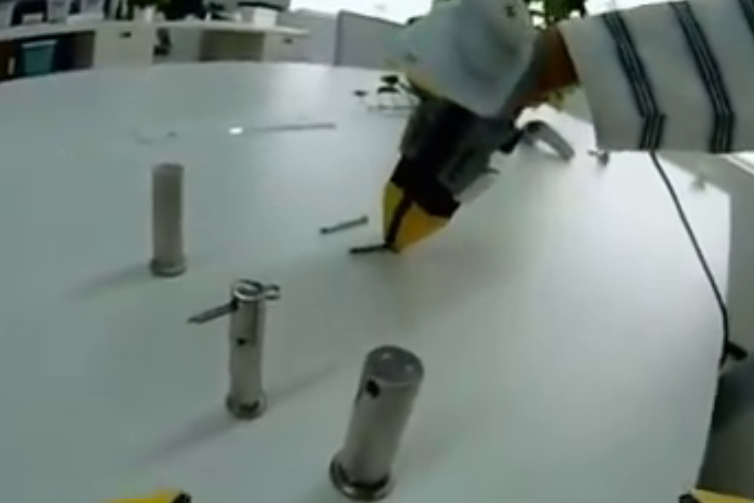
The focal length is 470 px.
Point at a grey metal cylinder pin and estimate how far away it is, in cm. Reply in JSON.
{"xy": [392, 374], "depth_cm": 14.6}
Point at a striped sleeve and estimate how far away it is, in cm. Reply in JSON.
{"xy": [695, 58], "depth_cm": 22.8}
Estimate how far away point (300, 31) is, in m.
2.890
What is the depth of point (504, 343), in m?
0.292
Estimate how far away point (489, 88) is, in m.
0.237
